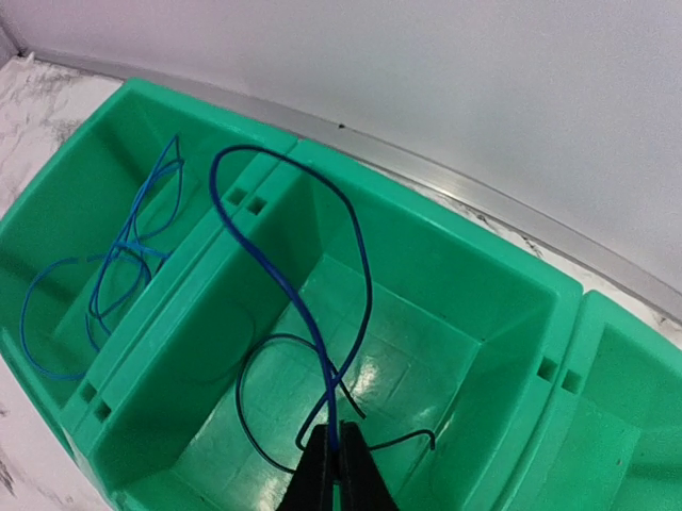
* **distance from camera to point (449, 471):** 11.3 cm
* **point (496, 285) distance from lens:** 12.5 cm
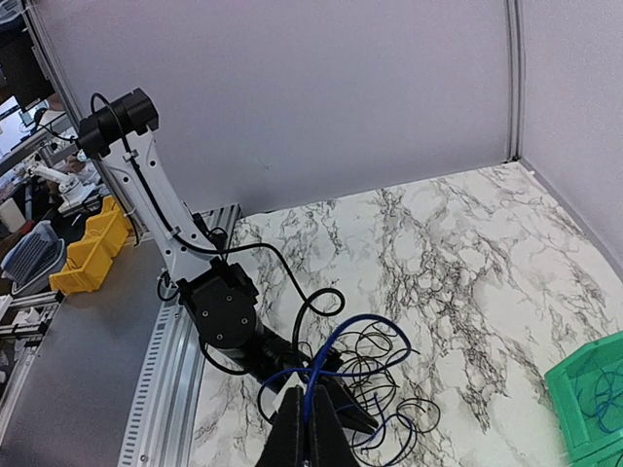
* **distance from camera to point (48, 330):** 64.7 cm
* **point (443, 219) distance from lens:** 60.9 cm
